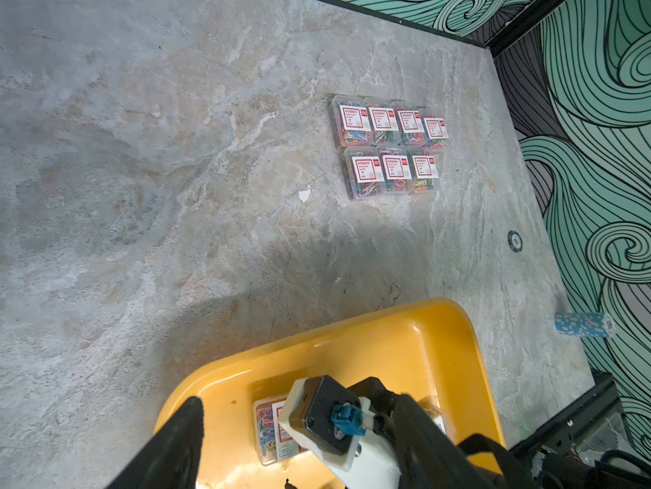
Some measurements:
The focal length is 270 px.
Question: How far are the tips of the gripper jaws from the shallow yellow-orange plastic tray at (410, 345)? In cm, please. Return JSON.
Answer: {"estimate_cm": 31.8}

